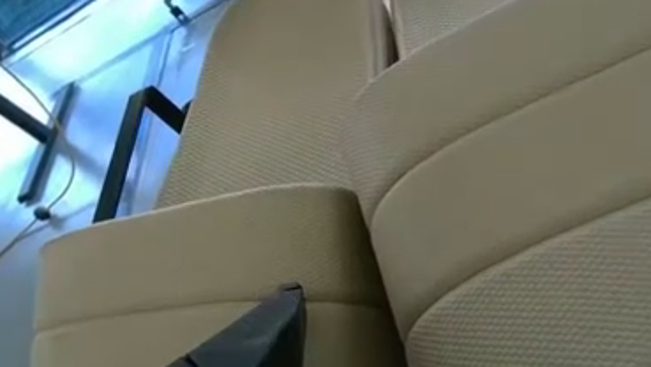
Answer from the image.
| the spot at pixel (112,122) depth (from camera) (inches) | 104.4 |
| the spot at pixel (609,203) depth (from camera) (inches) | 3.2 |
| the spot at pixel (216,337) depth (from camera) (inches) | 3.1 |
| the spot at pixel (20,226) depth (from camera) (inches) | 100.2 |
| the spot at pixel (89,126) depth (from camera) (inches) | 107.9 |
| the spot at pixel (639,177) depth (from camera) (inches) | 3.2 |
